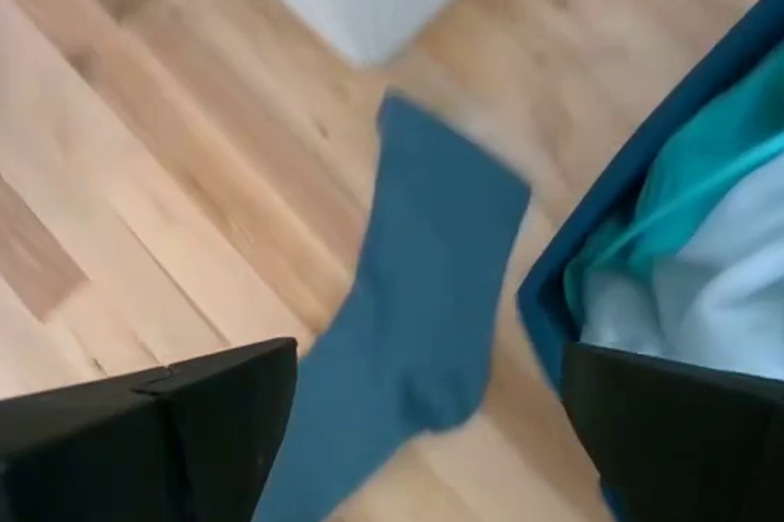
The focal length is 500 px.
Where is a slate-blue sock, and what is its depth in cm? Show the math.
Pixel: (392, 376)
Endpoints: (332, 323), (488, 372)
Apparent size = √((488 − 332)² + (372 − 323)²) = 164 px
Real size ≈ 10.1 cm
Distance from the camera = focal length × real size / apparent size = 500 × 10.1 / 164 = 30.8 cm
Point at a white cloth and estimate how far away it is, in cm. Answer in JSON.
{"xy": [735, 310], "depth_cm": 19.3}
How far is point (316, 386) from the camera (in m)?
0.31
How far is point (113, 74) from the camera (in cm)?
34.3
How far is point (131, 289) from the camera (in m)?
0.33
